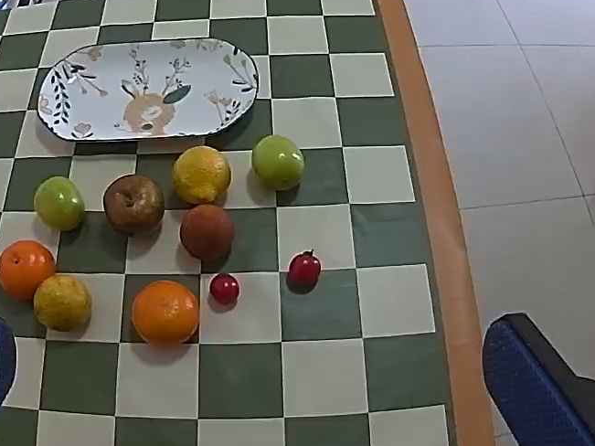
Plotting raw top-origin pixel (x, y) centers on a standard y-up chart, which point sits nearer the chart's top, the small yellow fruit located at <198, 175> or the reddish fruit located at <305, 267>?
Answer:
the reddish fruit
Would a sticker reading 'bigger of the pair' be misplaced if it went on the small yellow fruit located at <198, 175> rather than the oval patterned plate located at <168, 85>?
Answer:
yes
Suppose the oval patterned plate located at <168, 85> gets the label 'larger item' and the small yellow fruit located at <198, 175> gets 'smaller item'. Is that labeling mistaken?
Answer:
no
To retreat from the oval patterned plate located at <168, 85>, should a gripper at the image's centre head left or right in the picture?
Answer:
right
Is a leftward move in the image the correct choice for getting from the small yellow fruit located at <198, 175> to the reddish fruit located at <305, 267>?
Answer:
no
